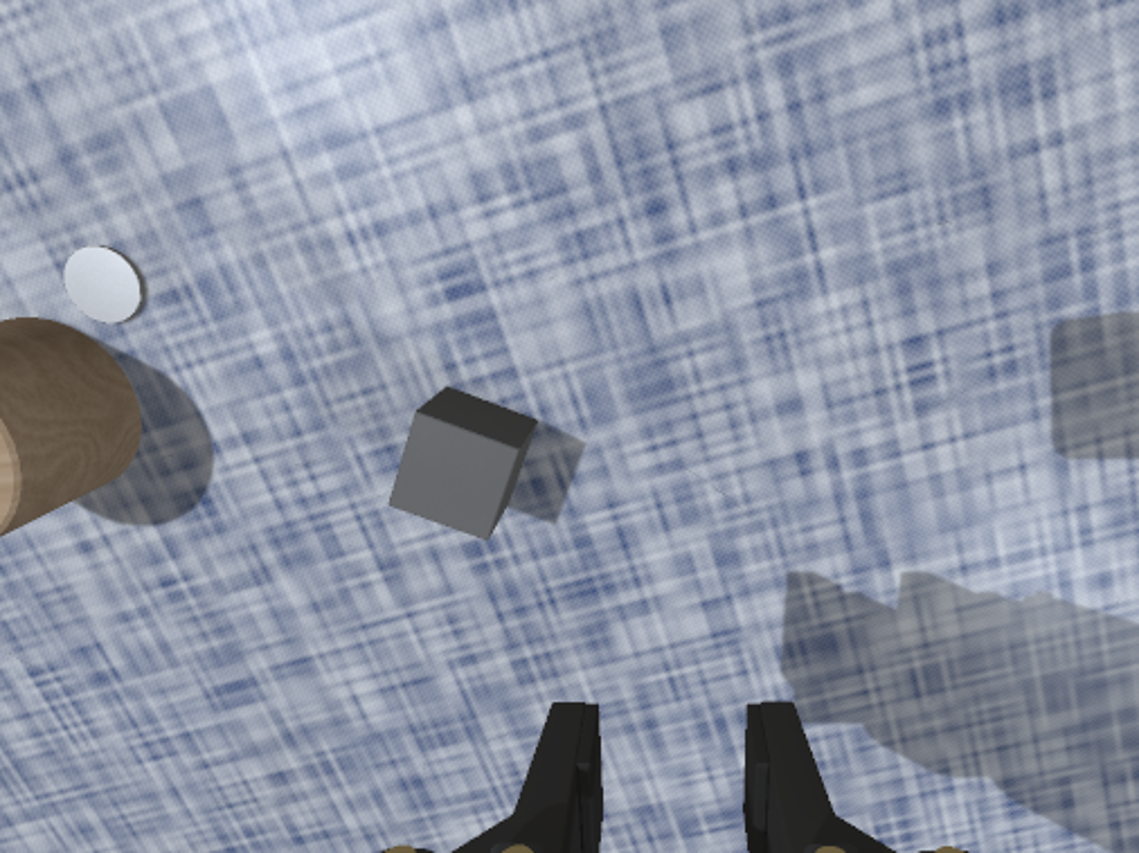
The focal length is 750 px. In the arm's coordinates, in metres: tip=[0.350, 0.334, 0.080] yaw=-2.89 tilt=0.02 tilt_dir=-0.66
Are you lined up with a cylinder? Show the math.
Cylinder: at (25, 426)
Where the gripper would land: (674, 518)
Gap right in the image ≈ -0.160 m
Gap up in the image ≈ 0.043 m
Image right, in the arm's axes = (cos(yaw), sin(yaw)) = (cos(-2.89), sin(-2.89)) = (-0.969, -0.249)
Image up, in the arm's axes = (-sin(yaw), cos(yaw)) = (0.249, -0.969)
Move = gap right × image right + gap up × image up = -0.160 × (-0.969, -0.249) + 0.043 × (0.249, -0.969) = (0.166, -0.002) m
Goal = tip + move = (0.350, 0.334) + (0.166, -0.002) = (0.516, 0.332) m
Length of the move = √(0.166² + (-0.002)²) = 0.166 m
Lined up (within 0.02 m)? 0.166 ≥ 0.02, so no
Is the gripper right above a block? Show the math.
Block: at (462, 462)
Where the gripper would land: (674, 518)
Gap right in the image ≈ -0.056 m
Gap up in the image ≈ 0.029 m
Image right, in the arm's axes = (cos(yaw), sin(yaw)) = (cos(-2.89), sin(-2.89)) = (-0.969, -0.249)
Image up, in the arm's axes = (-sin(yaw), cos(yaw)) = (0.249, -0.969)
Move = gap right × image right + gap up × image up = -0.056 × (-0.969, -0.249) + 0.029 × (0.249, -0.969) = (0.061, -0.014) m
Goal = tip + move = (0.350, 0.334) + (0.061, -0.014) = (0.411, 0.320) m
Length of the move = √(0.061² + (-0.014)²) = 0.063 m
Lined up (within 0.02 m)? 0.063 ≥ 0.02, so no
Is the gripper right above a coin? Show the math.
Coin: at (104, 284)
Where the gripper would land: (674, 518)
Gap right in the image ≈ -0.161 m
Gap up in the image ≈ 0.073 m
Image right, in the arm's axes = (cos(yaw), sin(yaw)) = (cos(-2.89), sin(-2.89)) = (-0.969, -0.249)
Image up, in the arm's axes = (-sin(yaw), cos(yaw)) = (0.249, -0.969)
Move = gap right × image right + gap up × image up = -0.161 × (-0.969, -0.249) + 0.073 × (0.249, -0.969) = (0.174, -0.031) m
Goal = tip + move = (0.350, 0.334) + (0.174, -0.031) = (0.524, 0.303) m
Length of the move = √(0.174² + (-0.031)²) = 0.177 m
Lined up (within 0.02 m)? 0.177 ≥ 0.02, so no
